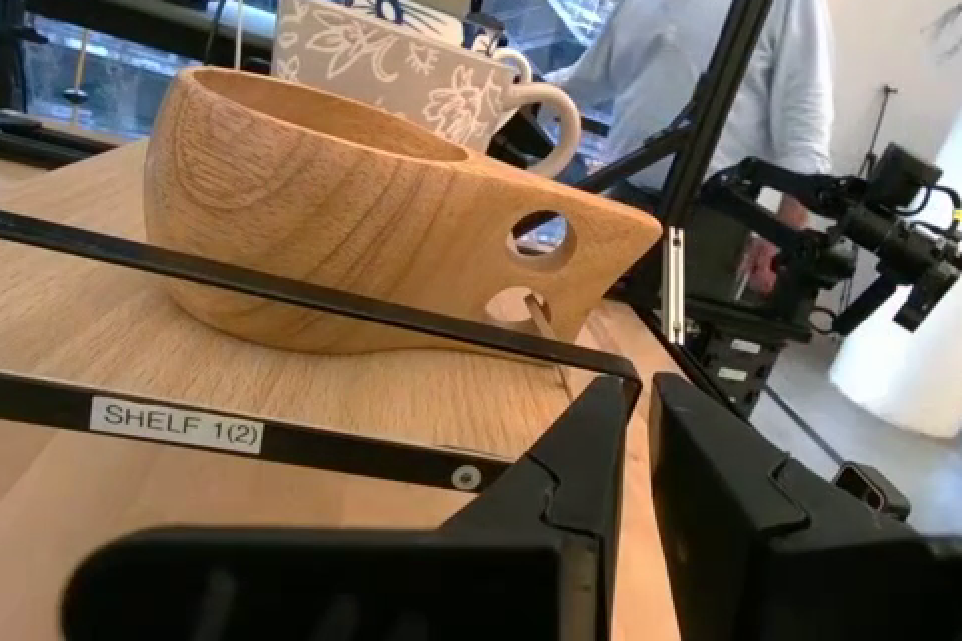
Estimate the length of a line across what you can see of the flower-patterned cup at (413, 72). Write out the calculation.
Physical span ≈ 14.0 cm
Edges: (279, 22), (580, 134)
Span in pixels = √((580 - 279)² + (134 - 22)²) = 321 px
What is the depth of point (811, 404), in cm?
304.2
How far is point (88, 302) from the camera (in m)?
0.16
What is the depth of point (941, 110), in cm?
309.0
